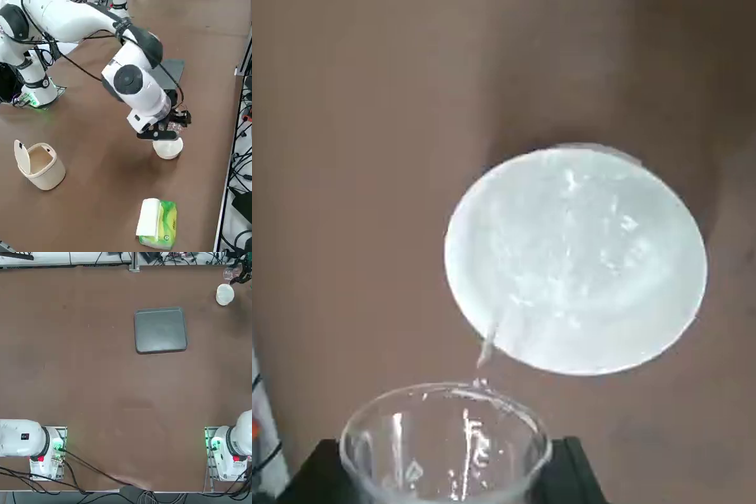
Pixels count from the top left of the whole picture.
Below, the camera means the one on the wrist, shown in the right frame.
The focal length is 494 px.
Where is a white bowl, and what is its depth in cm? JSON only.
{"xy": [580, 260], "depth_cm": 23.7}
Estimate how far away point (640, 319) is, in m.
0.23
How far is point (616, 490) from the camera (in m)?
0.37
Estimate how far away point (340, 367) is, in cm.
38.7
